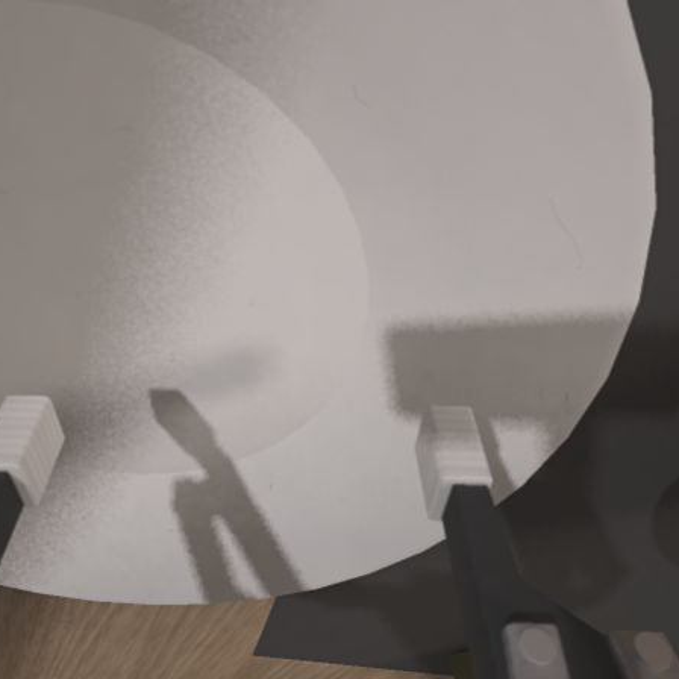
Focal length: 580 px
jaw tip to the spot at pixel [428, 588] distance: 171 mm
the plate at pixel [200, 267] lateral position vs fingertips: 11 mm to the left
distance from fingertips to the spot at pixel [367, 463]: 66 mm
